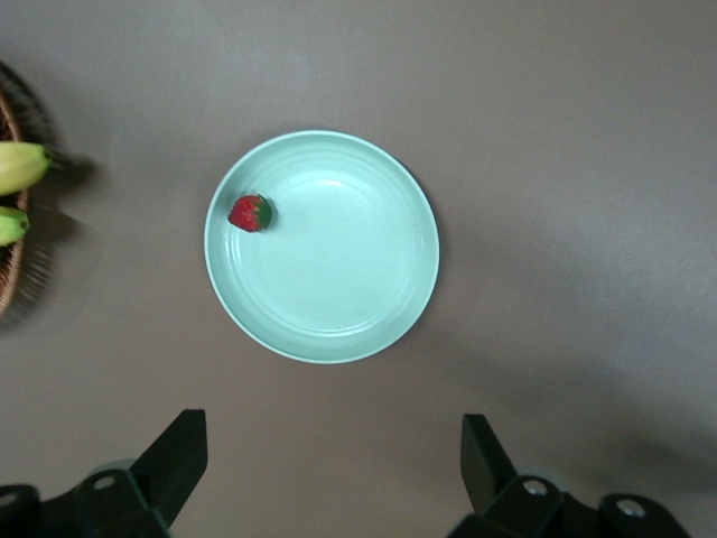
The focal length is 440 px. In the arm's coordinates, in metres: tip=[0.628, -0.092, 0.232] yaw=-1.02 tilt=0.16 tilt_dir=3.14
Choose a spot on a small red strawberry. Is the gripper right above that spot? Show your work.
Small red strawberry: at (252, 213)
Spot straight below the gripper: (371, 286)
Error right in the image ≈ -0.094 m
Error up in the image ≈ 0.068 m
Image right, in the arm's axes = (cos(yaw), sin(yaw)) = (cos(-1.02), sin(-1.02)) = (0.523, -0.852)
Image up, in the arm's axes = (-sin(yaw), cos(yaw)) = (0.852, 0.523)
Move = error right · image right + error up · image up = -0.094 · (0.523, -0.852) + 0.068 · (0.852, 0.523) = (0.009, 0.116) m
Goal = tip + move = (0.628, -0.092) + (0.009, 0.116) = (0.637, 0.024) m
Length of the move = √(0.009² + 0.116²) = 0.116 m
Lined up (within 0.02 m)? 0.116 ≥ 0.02, so no
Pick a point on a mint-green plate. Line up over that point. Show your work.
Mint-green plate: at (327, 286)
Spot straight below the gripper: (371, 286)
Error right in the image ≈ -0.040 m
Error up in the image ≈ 0.000 m
Image right, in the arm's axes = (cos(yaw), sin(yaw)) = (cos(-1.02), sin(-1.02)) = (0.523, -0.852)
Image up, in the arm's axes = (-sin(yaw), cos(yaw)) = (0.852, 0.523)
Move = error right · image right + error up · image up = -0.040 · (0.523, -0.852) + 0.000 · (0.852, 0.523) = (-0.021, 0.034) m
Goal = tip + move = (0.628, -0.092) + (-0.021, 0.034) = (0.607, -0.058) m
Length of the move = √((-0.021)² + 0.034²) = 0.040 m
Lined up before the move (within 0.02 m)? 0.040 ≥ 0.02, so no
